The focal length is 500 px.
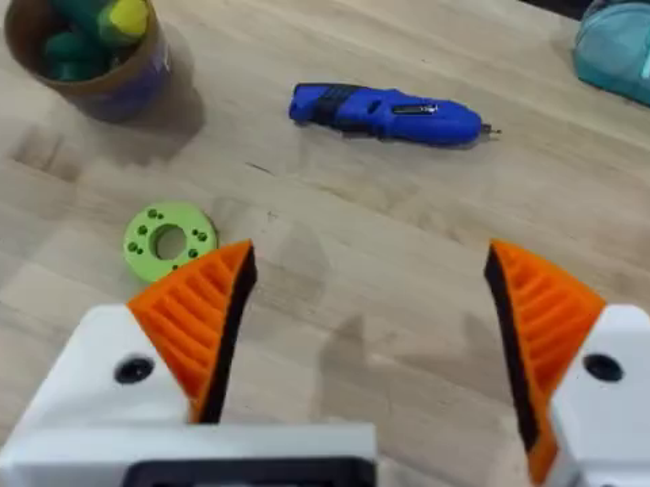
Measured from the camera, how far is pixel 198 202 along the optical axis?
547mm

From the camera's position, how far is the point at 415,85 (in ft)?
1.88

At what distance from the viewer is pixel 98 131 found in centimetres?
56.8

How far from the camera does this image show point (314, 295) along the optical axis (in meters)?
0.52

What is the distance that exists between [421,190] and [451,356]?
18.2 centimetres

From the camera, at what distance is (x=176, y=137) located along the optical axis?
0.56 meters

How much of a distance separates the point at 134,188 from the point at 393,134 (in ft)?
0.94

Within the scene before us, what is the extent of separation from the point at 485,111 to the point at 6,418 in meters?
0.60

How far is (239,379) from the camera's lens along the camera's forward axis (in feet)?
1.66

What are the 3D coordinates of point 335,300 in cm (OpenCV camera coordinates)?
(1.1, 6.0, 52.0)

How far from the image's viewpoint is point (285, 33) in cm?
59.1

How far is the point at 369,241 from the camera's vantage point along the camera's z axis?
0.53m

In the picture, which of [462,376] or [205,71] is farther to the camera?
[205,71]

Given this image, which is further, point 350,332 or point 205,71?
point 205,71

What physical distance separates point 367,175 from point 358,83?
0.11 meters

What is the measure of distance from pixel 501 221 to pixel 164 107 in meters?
0.40

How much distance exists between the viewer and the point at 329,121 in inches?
21.21

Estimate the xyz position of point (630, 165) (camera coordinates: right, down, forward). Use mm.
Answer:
(352, -90, 549)

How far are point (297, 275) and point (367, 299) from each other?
79 mm

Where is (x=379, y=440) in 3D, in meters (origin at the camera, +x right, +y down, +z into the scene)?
(0.056, 0.201, 0.504)
